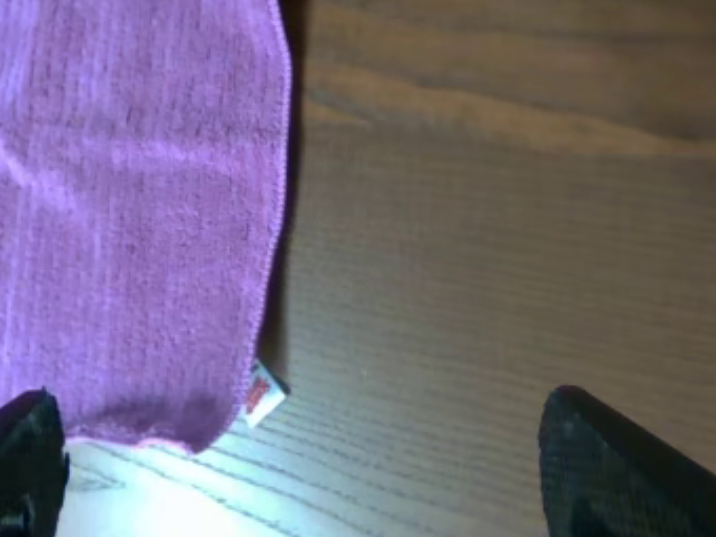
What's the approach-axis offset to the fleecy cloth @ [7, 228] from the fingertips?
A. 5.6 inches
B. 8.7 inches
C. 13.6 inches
B.
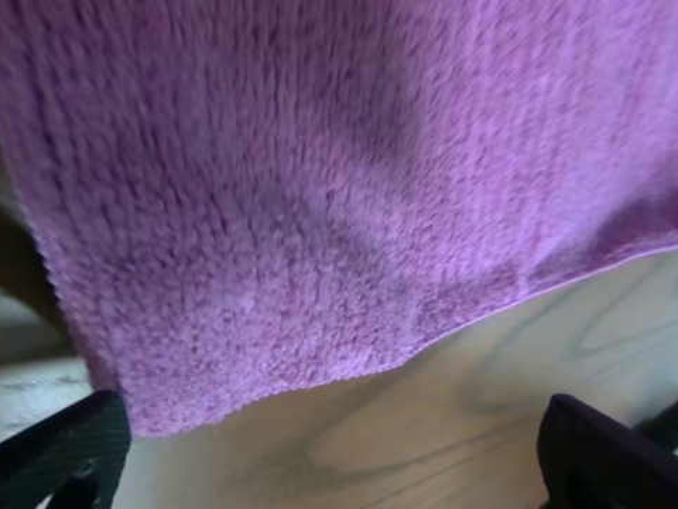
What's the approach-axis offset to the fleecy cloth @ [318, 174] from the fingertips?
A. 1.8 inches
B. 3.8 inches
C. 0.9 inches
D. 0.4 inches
A.
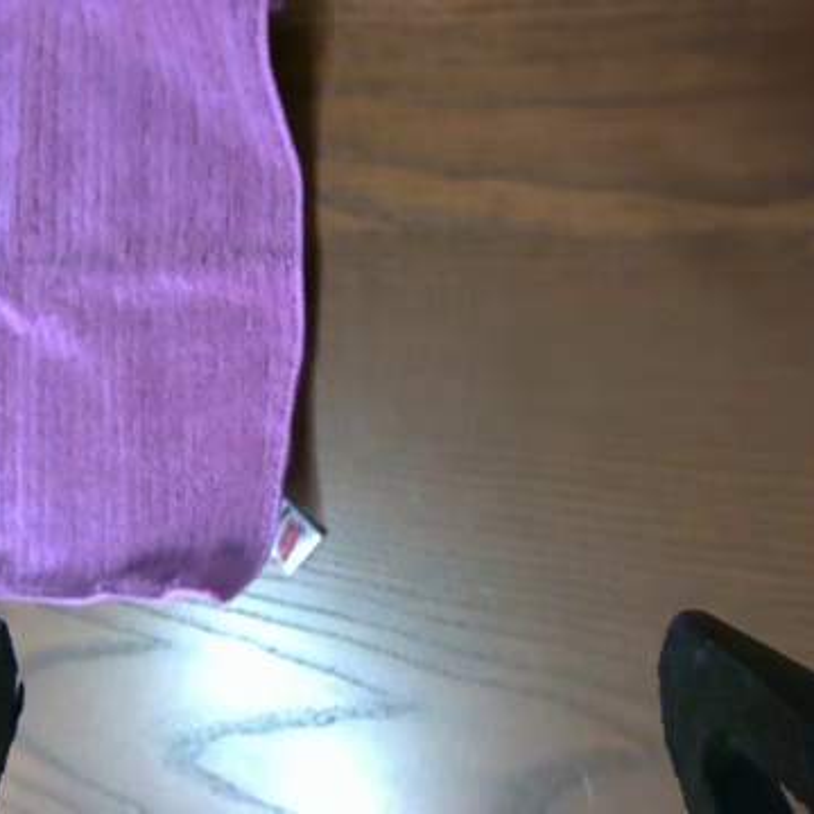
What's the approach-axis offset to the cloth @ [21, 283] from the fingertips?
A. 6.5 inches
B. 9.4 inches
B.
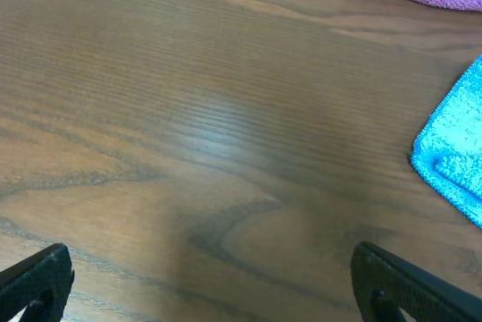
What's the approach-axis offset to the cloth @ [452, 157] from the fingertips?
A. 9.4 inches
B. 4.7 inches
B.
